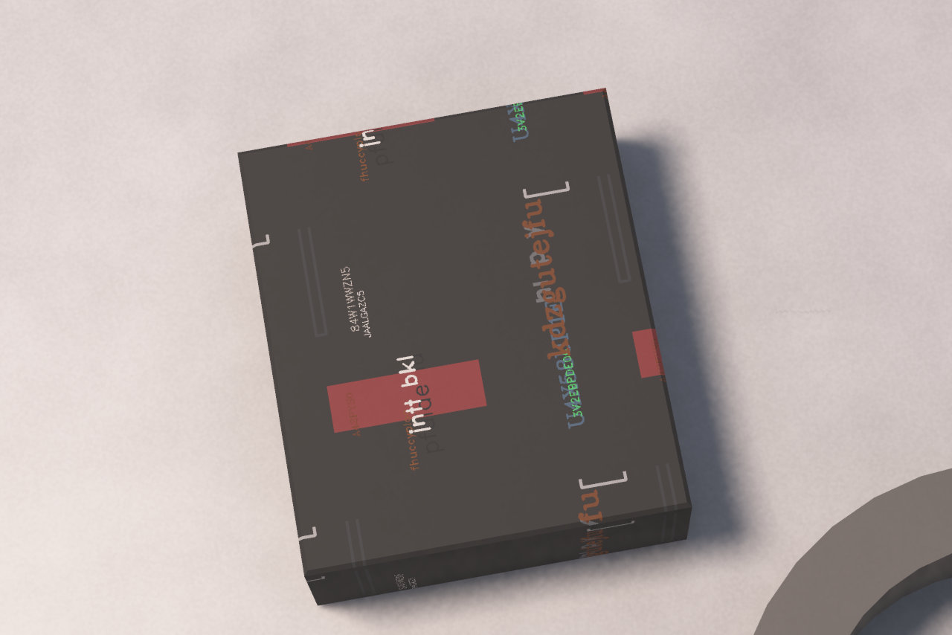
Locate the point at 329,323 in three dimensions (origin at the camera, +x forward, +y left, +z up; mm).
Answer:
(485, 27, -1)

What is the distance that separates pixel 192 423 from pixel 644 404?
0.09 m

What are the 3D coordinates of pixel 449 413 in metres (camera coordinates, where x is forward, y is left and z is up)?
(0.479, 0.005, -0.017)

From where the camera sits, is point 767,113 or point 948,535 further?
point 767,113

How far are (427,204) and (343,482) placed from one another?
5.5cm

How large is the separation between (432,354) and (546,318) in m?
0.02

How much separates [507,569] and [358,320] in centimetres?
5.4

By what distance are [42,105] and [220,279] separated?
52 mm

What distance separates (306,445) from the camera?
0.48m

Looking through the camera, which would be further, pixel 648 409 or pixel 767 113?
pixel 767 113

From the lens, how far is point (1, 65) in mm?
532

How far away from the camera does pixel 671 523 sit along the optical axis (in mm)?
482

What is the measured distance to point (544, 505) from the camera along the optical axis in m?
0.47

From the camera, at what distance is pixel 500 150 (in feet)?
1.62

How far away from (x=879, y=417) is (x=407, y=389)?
3.58 inches

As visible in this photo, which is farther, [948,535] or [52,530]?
[52,530]

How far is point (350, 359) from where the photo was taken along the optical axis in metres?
0.48

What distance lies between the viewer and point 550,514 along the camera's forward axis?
0.47 metres

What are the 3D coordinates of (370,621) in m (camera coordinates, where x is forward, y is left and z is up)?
(0.495, 0.020, -0.056)

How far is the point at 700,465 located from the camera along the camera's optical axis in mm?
502

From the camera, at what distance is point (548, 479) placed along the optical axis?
0.47 m
